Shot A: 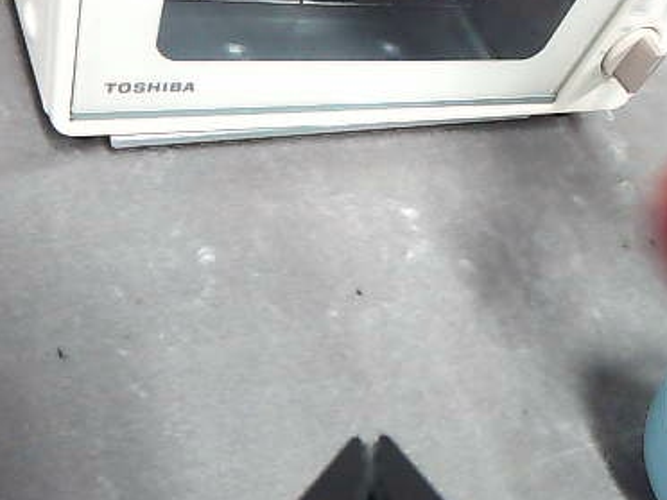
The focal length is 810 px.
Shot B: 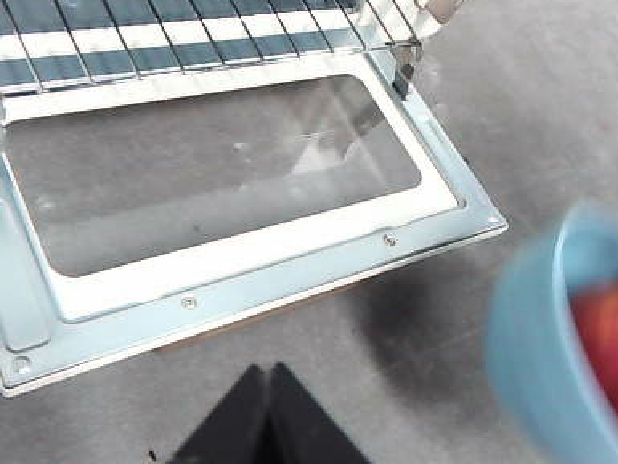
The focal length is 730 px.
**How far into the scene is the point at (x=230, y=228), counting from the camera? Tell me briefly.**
Around 40.8 centimetres.

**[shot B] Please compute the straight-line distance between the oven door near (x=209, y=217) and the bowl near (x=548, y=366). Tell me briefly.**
Just about 19.3 centimetres.

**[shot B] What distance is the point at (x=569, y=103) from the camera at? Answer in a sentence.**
That's 60.7 centimetres.

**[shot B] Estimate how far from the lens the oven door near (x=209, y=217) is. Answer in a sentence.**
The depth is 40.6 centimetres.

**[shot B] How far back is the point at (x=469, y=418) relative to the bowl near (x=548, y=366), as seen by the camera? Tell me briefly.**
Around 10.0 centimetres, I think.

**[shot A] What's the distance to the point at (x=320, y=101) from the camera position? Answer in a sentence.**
That's 43.4 centimetres.

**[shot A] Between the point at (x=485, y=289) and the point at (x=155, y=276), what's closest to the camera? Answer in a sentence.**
The point at (x=155, y=276) is closer to the camera.

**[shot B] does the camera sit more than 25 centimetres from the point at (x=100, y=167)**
Yes

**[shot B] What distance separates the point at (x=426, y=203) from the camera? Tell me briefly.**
Around 42.6 centimetres.

